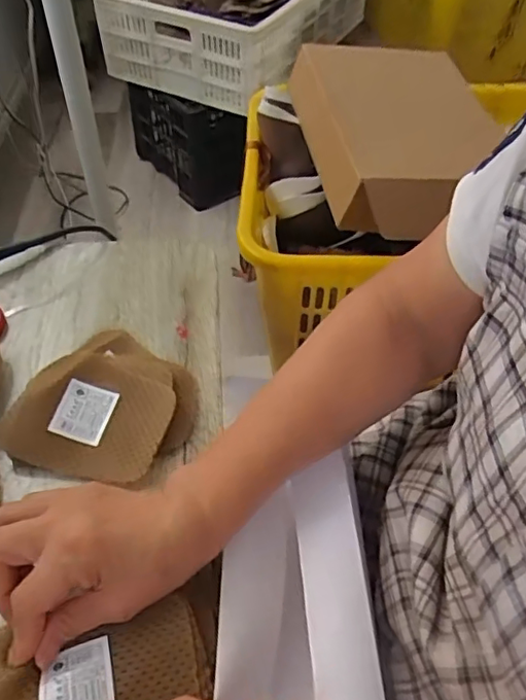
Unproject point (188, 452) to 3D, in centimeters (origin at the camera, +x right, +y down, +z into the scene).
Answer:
(-5.8, 7.9, 47.0)

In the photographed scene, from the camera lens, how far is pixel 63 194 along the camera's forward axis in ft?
5.283

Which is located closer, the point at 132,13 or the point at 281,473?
the point at 281,473

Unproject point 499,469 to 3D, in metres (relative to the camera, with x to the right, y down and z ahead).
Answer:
(0.106, 0.054, 0.276)

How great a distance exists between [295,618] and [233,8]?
1394mm

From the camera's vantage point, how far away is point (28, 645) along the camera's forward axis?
33.7 centimetres

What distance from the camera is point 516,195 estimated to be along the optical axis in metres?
0.285

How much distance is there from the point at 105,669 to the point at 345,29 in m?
1.695

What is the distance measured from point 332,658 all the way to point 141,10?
139.5 cm

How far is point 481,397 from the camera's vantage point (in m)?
0.310

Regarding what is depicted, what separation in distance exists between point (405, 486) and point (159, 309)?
284 millimetres

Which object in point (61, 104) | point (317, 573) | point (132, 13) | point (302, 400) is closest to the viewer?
point (317, 573)

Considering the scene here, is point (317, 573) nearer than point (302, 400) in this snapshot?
Yes

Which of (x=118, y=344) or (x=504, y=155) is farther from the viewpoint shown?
(x=118, y=344)

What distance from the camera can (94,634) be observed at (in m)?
0.354

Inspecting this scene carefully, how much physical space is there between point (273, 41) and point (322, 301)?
690 mm

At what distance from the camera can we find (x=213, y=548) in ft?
1.213

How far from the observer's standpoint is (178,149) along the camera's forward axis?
1603 mm

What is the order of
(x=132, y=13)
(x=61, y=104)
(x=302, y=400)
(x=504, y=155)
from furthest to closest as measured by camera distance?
1. (x=61, y=104)
2. (x=132, y=13)
3. (x=302, y=400)
4. (x=504, y=155)

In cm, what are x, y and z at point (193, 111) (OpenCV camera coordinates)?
(-16.6, -56.2, 139.8)

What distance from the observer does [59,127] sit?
1.813 meters

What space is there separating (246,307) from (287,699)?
1.082 m

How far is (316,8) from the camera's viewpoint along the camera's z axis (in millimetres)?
1437
